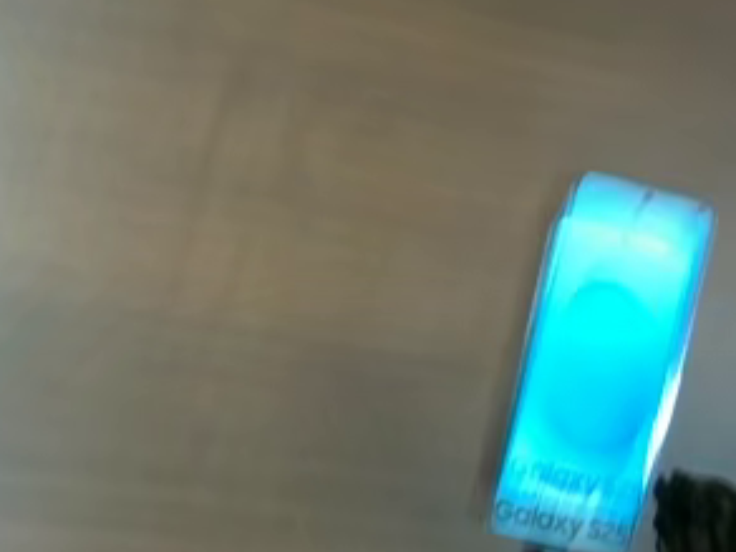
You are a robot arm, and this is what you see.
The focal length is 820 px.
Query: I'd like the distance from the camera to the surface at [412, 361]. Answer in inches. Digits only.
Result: 14.0
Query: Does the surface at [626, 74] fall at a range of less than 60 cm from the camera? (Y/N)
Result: Y.
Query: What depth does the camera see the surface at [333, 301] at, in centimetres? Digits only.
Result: 34.6
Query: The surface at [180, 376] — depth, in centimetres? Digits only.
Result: 33.2
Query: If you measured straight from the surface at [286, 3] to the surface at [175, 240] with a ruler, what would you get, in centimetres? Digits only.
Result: 11.0
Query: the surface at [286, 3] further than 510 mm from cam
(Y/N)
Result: N.
